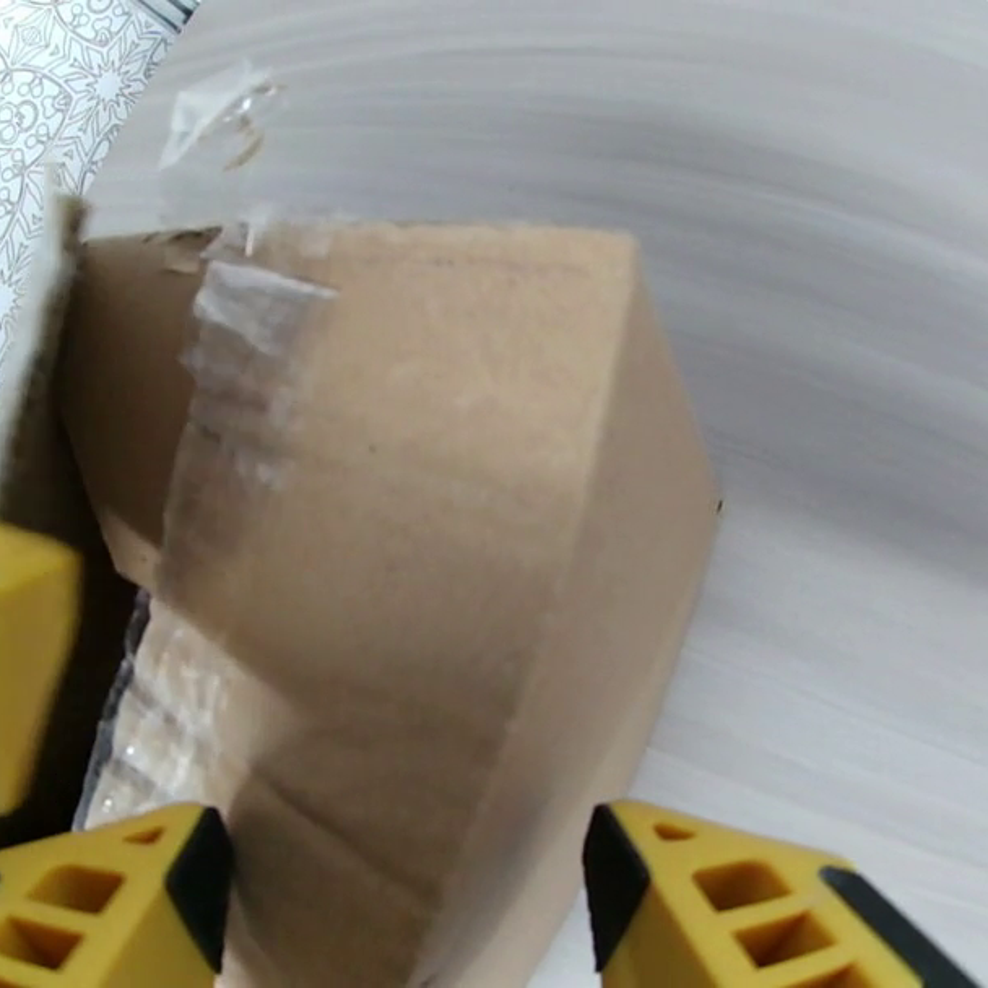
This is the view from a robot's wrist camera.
Q1. Please find the distance between the box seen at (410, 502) and the gripper's fingertips.
a: 2.5 centimeters b: 3.5 centimeters c: 4.9 centimeters d: 1.8 centimeters
A1. c

